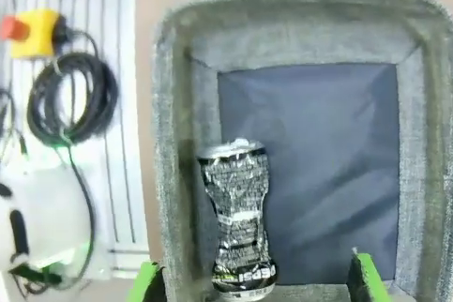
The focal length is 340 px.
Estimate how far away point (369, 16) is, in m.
0.252
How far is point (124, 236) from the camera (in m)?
0.497
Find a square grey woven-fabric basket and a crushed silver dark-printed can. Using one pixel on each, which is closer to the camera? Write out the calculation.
Square grey woven-fabric basket: at (170, 131), depth ≈ 24.3 cm
Crushed silver dark-printed can: at (239, 226), depth ≈ 27.4 cm
Comparison: 24.3 < 27.4
Closer: square grey woven-fabric basket
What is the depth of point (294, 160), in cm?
30.2
